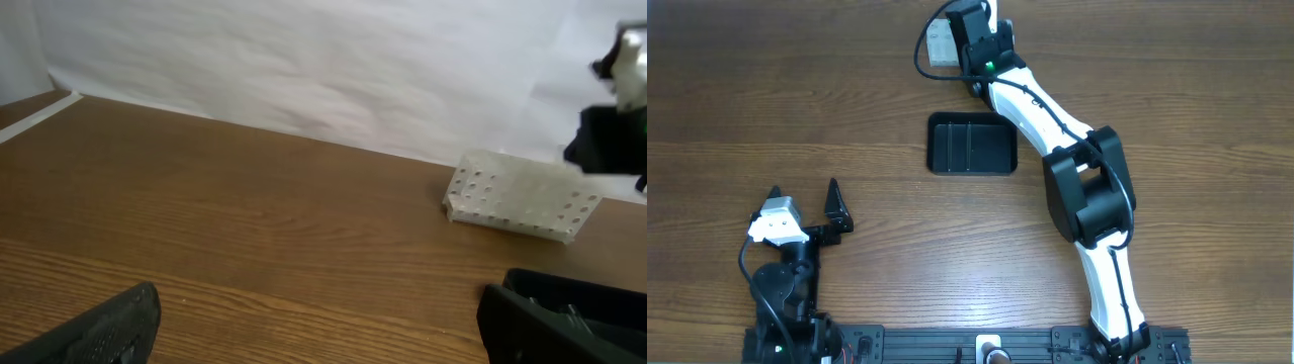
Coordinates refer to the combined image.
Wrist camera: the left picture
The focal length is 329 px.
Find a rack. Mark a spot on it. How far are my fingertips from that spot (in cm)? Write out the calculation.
Where the fingertips would meet: pixel (317, 303), depth ≈ 9.6 cm
Rack: pixel (521, 195), depth ≈ 45.1 cm
Ahead = object depth - fingertip depth = 45.1 - 9.6 = 35.5 cm
Right of the fingertips ≈ 28.3 cm
Down from the fingertips ≈ -1.8 cm
Distance = √(ahead² + right² + down²) = √(35.5² + 28.3² + (-1.8)²) = 45.4 cm
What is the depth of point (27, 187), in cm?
39.0
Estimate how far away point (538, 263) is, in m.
0.42
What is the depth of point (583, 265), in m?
0.43
